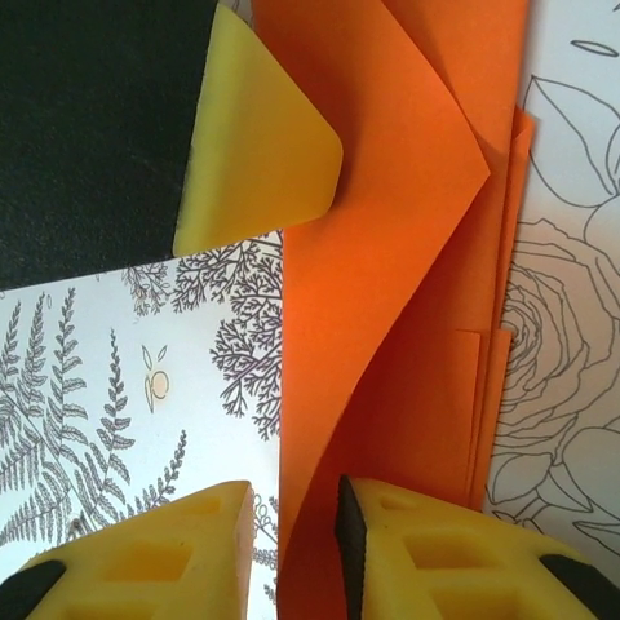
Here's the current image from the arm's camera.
Operator: Quick one: lateral offset from the jaws to the paper near <597, 461>? I need it in centimeters. Reply in plain English.
Robot: Compared with the fingertips, the paper near <597, 461> sits off to the side by 4.5 cm to the right.
Operator: What up/down adjustment of the end effector, in its own frame, centers it on the paper near <597, 461>? I need it in centimeters. Reply in plain English.
Robot: In the gripper frame, the vertical correction needed to align with the paper near <597, 461> is 1.9 cm up.
Operator: Depth to the paper near <597, 461>, please. I need it in centimeters. Reply in plain English.
Robot: From the lens, the paper near <597, 461> is about 7.6 cm away.
